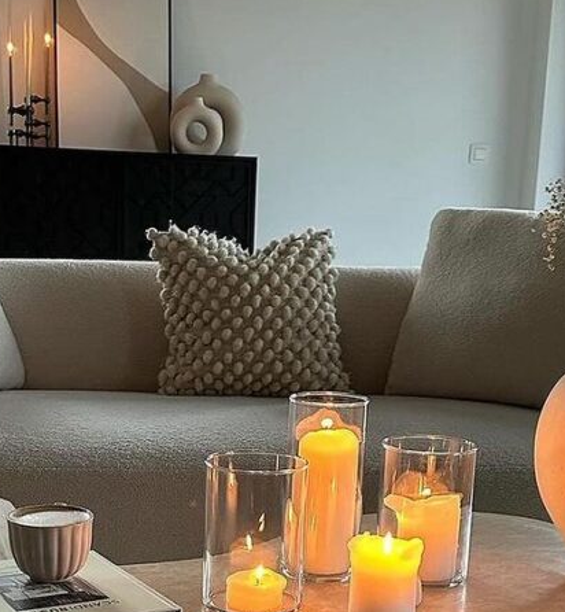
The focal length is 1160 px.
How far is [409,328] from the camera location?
2.87 m

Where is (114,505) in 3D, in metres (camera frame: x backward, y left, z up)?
(-2.21, 0.33, -0.39)

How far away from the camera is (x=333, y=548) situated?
145 cm

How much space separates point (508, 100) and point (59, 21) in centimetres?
182

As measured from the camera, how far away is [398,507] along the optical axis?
140 cm

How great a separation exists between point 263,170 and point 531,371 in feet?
7.24

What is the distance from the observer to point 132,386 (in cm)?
282

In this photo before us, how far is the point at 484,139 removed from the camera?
4.89 meters

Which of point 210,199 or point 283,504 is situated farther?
point 210,199

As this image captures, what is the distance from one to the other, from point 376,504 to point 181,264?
0.77m

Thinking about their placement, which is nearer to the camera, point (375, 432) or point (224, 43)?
point (375, 432)

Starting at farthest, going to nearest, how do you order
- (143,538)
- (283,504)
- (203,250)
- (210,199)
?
(210,199) > (203,250) > (143,538) > (283,504)

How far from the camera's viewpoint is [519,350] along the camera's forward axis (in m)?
2.71

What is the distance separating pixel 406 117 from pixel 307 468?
358 centimetres

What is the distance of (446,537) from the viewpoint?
4.62ft

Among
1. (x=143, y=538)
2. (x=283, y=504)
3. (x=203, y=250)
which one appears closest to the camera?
(x=283, y=504)

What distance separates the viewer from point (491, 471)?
7.55ft

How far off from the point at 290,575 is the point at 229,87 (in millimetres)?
3504

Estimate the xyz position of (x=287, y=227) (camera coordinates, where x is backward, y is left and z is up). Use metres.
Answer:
(-4.76, -0.02, 0.31)

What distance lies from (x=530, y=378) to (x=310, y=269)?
22.3 inches

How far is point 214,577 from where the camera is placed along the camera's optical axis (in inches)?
51.6

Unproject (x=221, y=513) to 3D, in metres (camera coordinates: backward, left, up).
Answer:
(-1.32, 0.07, -0.24)
